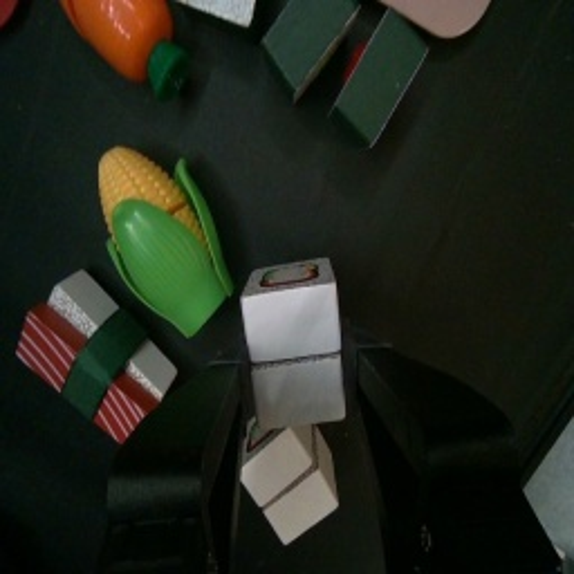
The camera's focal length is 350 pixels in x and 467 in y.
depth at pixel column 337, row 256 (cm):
18
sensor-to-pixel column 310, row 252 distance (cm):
18
